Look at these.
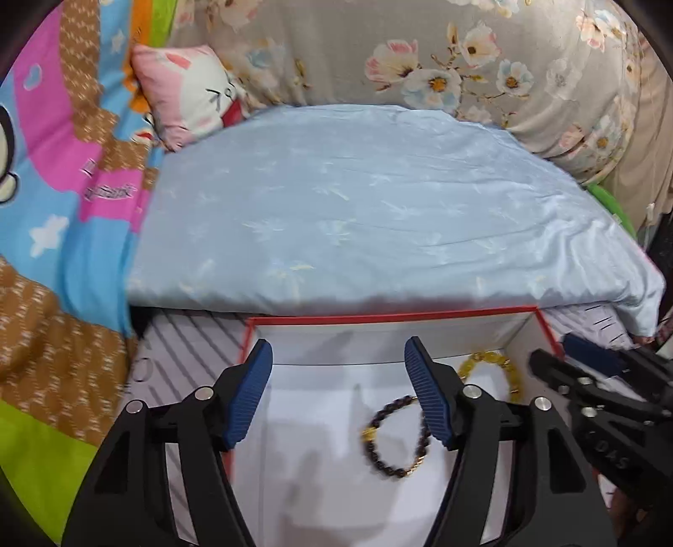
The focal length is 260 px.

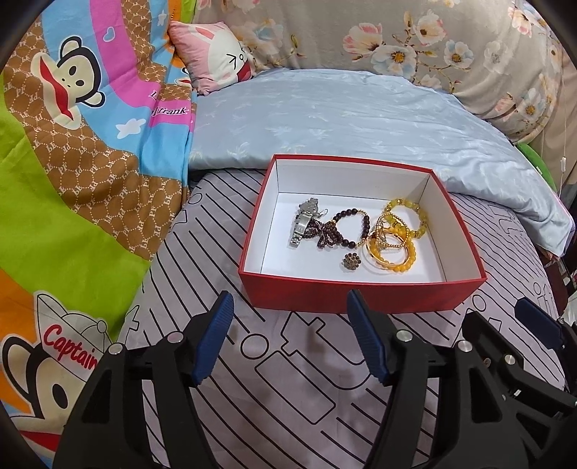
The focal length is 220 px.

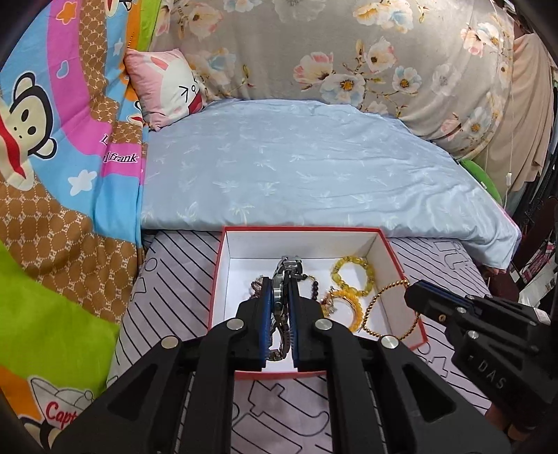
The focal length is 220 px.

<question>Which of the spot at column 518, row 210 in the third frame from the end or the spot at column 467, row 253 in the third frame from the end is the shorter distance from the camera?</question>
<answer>The spot at column 467, row 253 in the third frame from the end.</answer>
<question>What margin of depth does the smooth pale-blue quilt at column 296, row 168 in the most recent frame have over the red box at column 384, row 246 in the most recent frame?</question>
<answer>17.8 cm.</answer>
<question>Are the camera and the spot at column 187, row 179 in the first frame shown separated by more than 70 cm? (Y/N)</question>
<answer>N.</answer>
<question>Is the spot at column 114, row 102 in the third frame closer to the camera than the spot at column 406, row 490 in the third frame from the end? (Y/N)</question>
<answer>N.</answer>
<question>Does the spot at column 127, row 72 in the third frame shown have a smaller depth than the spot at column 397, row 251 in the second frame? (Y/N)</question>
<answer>N.</answer>
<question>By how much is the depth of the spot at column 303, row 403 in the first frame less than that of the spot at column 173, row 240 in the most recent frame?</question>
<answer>15.1 cm.</answer>
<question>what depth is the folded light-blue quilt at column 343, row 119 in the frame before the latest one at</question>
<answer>43.2 cm.</answer>
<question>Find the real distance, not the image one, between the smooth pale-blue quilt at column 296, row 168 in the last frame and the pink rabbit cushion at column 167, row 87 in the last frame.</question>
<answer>58.1 cm.</answer>
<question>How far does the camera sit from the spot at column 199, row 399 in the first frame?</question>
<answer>6.8 cm.</answer>
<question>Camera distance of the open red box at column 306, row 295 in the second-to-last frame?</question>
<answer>17.5 cm.</answer>
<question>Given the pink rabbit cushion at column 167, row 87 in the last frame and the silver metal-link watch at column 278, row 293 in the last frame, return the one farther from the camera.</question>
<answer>The pink rabbit cushion.</answer>
